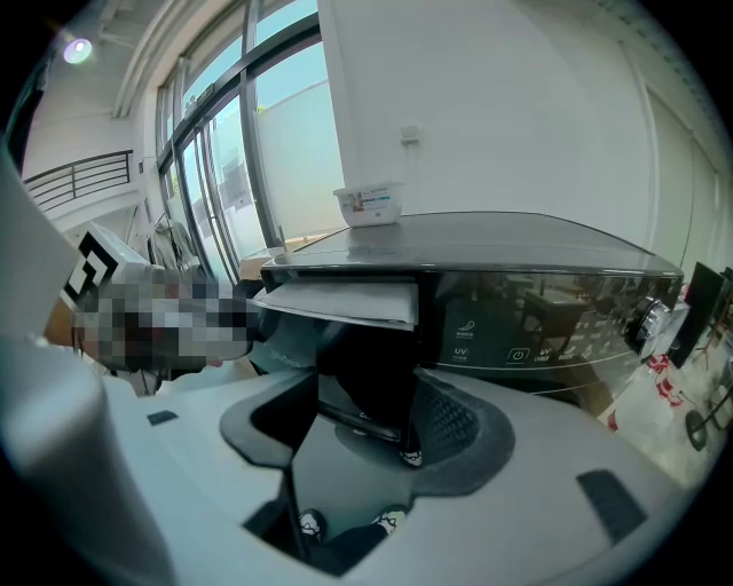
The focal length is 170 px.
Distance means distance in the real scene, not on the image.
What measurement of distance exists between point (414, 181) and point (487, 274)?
0.841m

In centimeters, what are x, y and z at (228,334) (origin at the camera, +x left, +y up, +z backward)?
(10.8, -3.8, -11.3)

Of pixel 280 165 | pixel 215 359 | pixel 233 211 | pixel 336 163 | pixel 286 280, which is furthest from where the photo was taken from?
pixel 233 211

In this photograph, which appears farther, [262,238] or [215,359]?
[262,238]

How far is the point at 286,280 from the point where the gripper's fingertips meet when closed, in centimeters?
10.0

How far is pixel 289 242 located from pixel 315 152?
2.536ft

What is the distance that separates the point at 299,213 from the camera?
129.8 centimetres

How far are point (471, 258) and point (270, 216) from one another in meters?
1.687

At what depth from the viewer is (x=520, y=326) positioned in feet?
0.330

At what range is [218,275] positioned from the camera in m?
1.996

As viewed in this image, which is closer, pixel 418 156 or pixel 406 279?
pixel 406 279

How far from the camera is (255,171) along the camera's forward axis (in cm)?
117.4

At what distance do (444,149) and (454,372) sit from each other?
3.038 feet

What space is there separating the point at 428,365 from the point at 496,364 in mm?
61

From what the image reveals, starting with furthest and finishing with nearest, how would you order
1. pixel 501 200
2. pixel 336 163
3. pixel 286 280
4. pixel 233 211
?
pixel 233 211 > pixel 336 163 > pixel 501 200 > pixel 286 280

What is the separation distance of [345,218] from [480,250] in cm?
32.9

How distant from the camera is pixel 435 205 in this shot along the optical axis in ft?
2.532

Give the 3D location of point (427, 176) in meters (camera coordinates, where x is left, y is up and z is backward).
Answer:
(-0.305, 0.531, -0.721)

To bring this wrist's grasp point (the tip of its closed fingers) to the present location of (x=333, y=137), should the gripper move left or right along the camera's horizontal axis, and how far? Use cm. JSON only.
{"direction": "left", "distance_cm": 20.0}

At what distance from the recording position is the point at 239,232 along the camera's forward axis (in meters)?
1.583

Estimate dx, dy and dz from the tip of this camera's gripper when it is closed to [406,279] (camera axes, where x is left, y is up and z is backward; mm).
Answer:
(-38, 58, -18)

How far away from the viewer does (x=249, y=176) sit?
3.970 ft

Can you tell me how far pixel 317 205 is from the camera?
121.8 centimetres

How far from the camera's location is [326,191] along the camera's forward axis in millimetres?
1142

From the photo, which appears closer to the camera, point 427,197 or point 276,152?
point 427,197

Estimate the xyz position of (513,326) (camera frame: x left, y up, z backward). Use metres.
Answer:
(-0.111, -0.030, -0.103)
